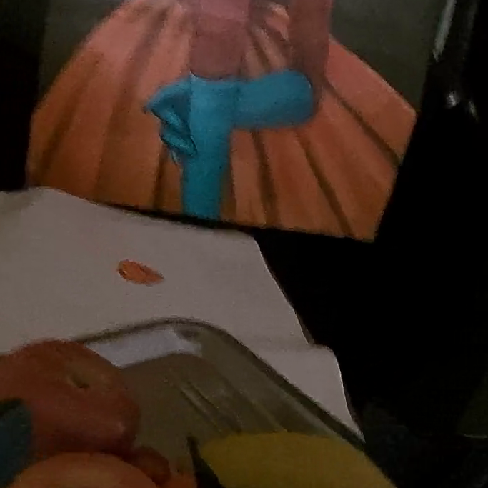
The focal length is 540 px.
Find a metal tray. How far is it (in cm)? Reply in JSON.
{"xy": [248, 367], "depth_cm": 32.4}
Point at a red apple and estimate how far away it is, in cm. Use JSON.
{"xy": [63, 396], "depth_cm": 21.6}
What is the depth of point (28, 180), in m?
0.776
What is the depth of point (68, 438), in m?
0.209
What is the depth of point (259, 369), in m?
0.320
